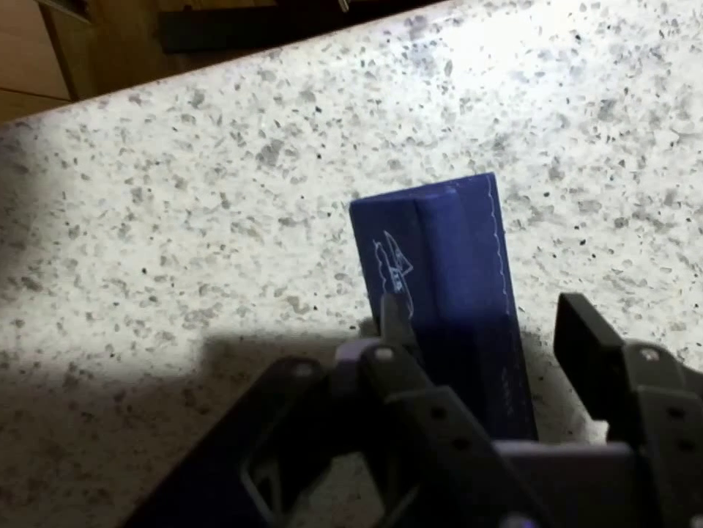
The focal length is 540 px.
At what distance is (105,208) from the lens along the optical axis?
0.816 feet

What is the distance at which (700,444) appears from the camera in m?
0.085

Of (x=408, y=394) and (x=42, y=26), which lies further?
(x=42, y=26)

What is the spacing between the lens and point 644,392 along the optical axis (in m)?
0.099

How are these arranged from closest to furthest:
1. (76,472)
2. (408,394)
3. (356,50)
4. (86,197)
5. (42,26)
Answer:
1. (408,394)
2. (356,50)
3. (86,197)
4. (76,472)
5. (42,26)

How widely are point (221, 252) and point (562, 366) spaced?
0.156 metres

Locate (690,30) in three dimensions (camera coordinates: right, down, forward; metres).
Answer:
(0.143, -0.098, 0.218)

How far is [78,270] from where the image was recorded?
0.255 meters

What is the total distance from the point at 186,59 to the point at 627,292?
3.493 ft

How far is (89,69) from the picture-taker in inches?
44.07

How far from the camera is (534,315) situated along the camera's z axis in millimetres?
245

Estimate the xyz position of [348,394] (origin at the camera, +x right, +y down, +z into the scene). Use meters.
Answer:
(-0.001, 0.029, 0.118)

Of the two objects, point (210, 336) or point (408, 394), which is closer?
point (408, 394)

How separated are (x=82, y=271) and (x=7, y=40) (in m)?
0.923

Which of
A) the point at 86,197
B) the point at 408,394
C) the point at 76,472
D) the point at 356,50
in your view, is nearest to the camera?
the point at 408,394

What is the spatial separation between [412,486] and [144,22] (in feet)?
3.951

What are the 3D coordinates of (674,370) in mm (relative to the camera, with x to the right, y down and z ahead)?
(72, 24, 115)

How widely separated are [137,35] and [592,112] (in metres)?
1.095

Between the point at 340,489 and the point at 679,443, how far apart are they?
0.211m

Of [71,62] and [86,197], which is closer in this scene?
[86,197]

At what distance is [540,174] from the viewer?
23.4cm

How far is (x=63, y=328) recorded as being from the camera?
261 millimetres

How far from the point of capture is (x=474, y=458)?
8.3cm
